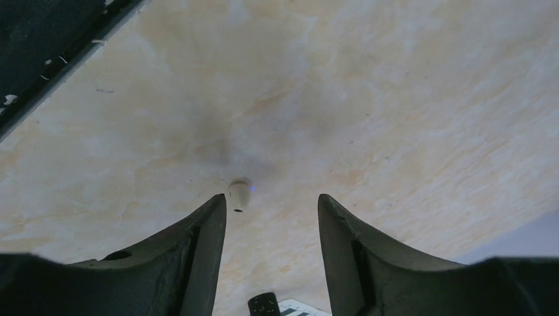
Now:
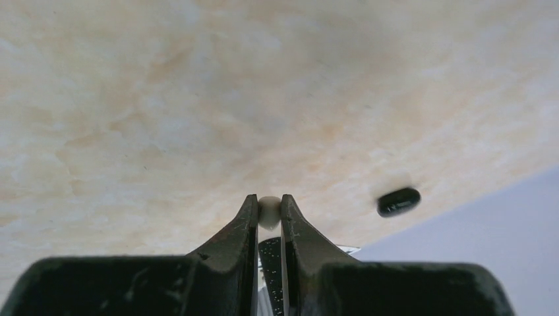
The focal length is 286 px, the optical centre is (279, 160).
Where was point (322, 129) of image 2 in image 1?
[349, 174]
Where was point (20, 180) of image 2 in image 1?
[87, 194]
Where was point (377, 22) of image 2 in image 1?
[411, 90]
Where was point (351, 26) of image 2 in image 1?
[395, 91]
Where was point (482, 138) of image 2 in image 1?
[458, 198]
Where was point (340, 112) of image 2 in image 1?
[367, 159]
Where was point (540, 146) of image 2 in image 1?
[496, 211]
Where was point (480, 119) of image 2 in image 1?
[459, 179]
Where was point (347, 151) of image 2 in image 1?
[360, 197]
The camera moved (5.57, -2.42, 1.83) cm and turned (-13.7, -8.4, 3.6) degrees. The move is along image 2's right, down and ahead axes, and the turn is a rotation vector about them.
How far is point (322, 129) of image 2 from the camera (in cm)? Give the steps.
In image 1: (349, 174)
Lens distortion: small
Without the rotation = (349, 174) rotated by (13.7, 8.4, -3.6) degrees = (396, 98)
Disparity in x = 396 - 322 = 74 px
Pixels from centre = 396 - 279 = 117 px
Depth = (focal length × move right - pixels from centre × move ahead) / disparity = (286 × 5.57 - 117 × 1.83) / 74 = (1593.02 - 214.11) / 74 = 1378.91 / 74 = 18.6 cm
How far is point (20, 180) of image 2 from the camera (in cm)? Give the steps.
In image 1: (87, 194)
Lens distortion: small
Without the rotation = (87, 194) rotated by (13.7, 8.4, -3.6) degrees = (144, 135)
Disparity in x = 144 - 20 = 124 px
Pixels from centre = 144 - 279 = -135 px
Depth = (focal length × move right - pixels from centre × move ahead) / disparity = (286 × 5.57 - (-135) × 1.83) / 124 = (1593.02 - (-247.05)) / 124 = 1840.07 / 124 = 14.8 cm
